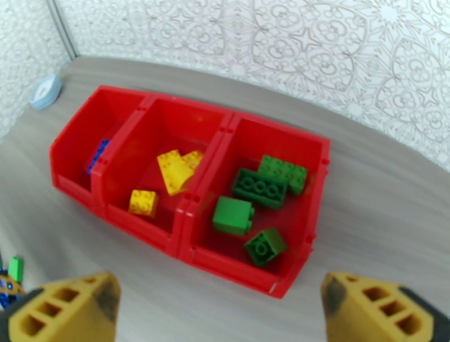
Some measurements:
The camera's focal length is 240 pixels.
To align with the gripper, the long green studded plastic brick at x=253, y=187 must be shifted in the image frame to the left.
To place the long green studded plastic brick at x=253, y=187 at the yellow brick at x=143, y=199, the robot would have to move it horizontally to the left in the image.
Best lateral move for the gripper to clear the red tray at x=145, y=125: right.
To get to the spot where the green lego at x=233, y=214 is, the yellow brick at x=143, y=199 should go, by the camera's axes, 0.114 m right, 0.011 m down and 0.029 m back.
